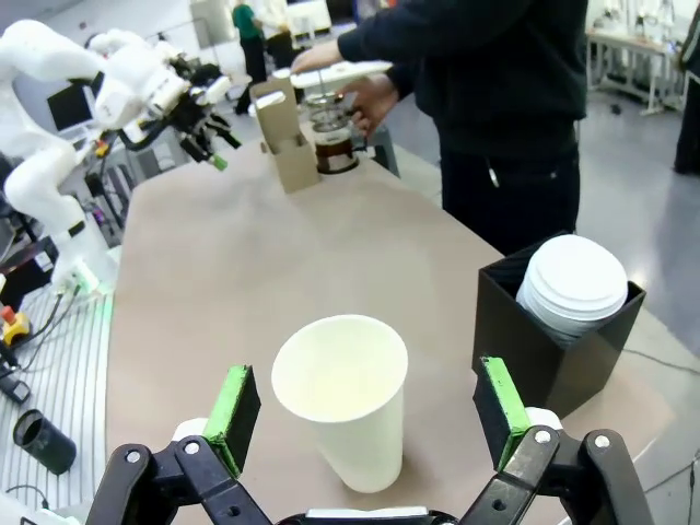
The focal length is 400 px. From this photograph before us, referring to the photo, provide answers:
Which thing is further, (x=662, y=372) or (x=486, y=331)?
(x=662, y=372)

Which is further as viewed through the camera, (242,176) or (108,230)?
(108,230)

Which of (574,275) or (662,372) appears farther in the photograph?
(662,372)

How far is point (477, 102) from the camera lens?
59.4cm

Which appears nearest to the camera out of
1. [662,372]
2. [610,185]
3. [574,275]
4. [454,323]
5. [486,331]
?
[574,275]

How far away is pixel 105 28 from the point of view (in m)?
4.390

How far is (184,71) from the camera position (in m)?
2.081

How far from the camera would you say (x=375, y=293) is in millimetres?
540

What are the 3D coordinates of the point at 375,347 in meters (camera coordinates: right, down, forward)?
(0.018, 0.056, 0.286)

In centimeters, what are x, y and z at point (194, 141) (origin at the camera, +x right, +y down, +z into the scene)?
(-30.6, -25.2, 71.0)

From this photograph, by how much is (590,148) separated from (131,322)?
3.435 m

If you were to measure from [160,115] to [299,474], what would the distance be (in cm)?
68.2

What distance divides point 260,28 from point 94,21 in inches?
119.32

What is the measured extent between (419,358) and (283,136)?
603 mm

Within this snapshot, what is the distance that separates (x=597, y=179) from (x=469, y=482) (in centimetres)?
280.2

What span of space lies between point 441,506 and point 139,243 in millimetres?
771

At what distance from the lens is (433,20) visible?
0.484 meters

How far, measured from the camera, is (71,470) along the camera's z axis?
512mm

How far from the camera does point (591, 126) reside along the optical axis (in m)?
3.201

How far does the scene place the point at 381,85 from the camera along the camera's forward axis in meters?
0.790

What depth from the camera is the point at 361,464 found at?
273 millimetres

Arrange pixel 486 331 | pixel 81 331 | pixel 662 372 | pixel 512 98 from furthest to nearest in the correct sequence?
pixel 662 372 > pixel 81 331 > pixel 512 98 > pixel 486 331

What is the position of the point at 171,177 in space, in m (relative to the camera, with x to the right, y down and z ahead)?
(-0.524, -0.271, 1.062)
